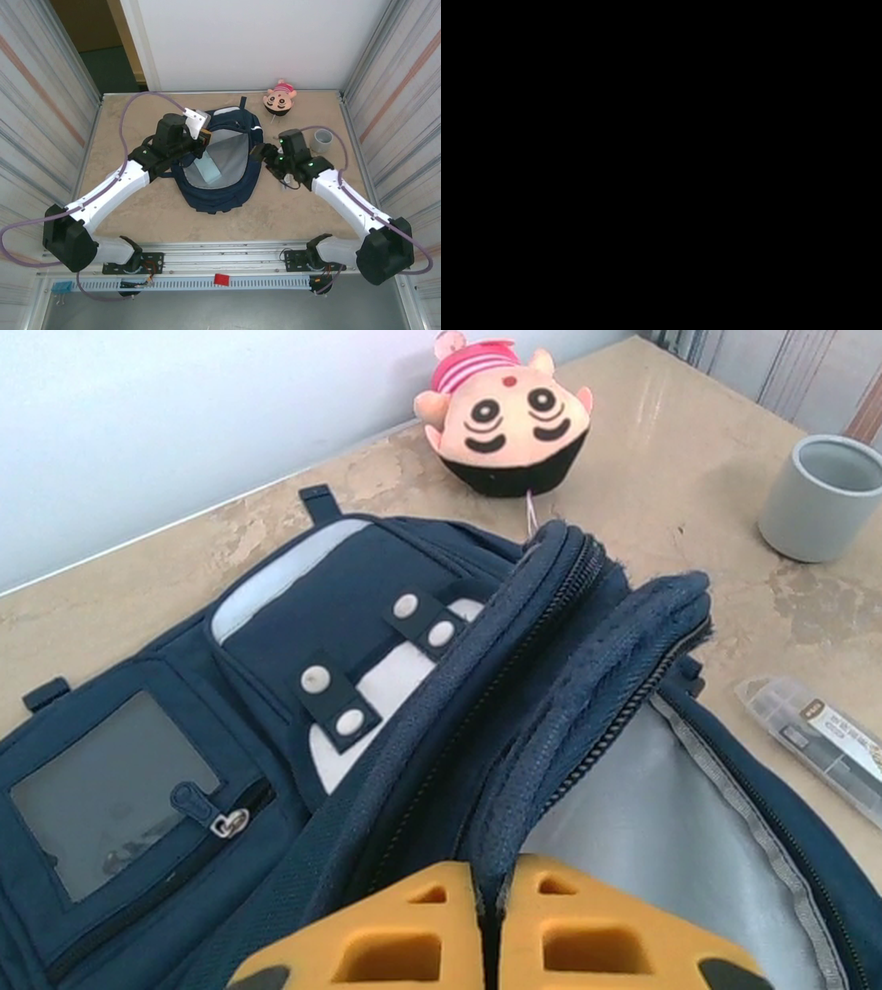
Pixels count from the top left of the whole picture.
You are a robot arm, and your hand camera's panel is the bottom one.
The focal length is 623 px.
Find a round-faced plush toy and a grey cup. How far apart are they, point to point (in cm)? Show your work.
Round-faced plush toy: pixel (505, 418), depth ≈ 46.7 cm
Grey cup: pixel (823, 499), depth ≈ 45.2 cm
Gap in the image plane ≈ 24.2 cm
Depth gap = 46.7 - 45.2 = 1.5 cm
Straight-line distance = sqrt(gap in the image plane^2 + depth gap^2) = sqrt(24.2^2 + 1.5^2) = 24.2 cm
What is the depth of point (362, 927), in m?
0.071
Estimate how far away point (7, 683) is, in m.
0.401
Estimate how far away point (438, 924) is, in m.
0.072
